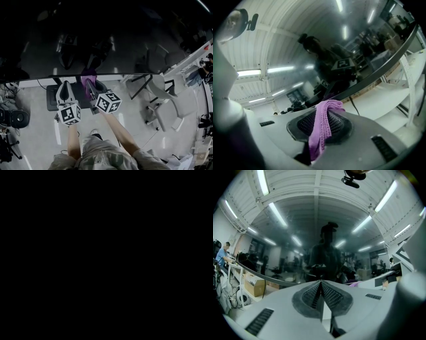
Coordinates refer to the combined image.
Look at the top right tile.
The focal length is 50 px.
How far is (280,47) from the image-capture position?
3.692 ft

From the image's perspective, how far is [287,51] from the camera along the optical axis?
1451 mm

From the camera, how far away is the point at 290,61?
191.5 centimetres

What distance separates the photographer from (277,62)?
1516 millimetres

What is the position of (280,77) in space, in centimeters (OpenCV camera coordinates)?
(-217.7, -38.3, 229.2)

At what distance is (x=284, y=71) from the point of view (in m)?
2.19

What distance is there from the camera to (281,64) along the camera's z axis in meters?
1.74

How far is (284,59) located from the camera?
162.6cm

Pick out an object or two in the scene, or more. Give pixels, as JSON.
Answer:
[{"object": "purple cloth", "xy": [322, 127]}]

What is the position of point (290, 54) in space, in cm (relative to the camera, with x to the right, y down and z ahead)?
(-117.1, -114.3, 159.4)

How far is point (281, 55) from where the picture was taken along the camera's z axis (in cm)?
143.6
